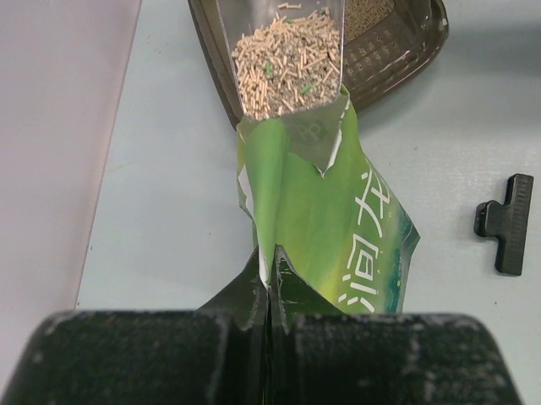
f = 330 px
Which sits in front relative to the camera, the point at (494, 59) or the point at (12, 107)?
The point at (494, 59).

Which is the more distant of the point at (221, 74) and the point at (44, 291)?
The point at (44, 291).

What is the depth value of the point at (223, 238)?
About 18.0 inches.

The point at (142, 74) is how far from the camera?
About 22.6 inches.

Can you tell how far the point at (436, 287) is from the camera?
About 13.7 inches.

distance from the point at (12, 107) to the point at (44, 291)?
About 10.8 inches.

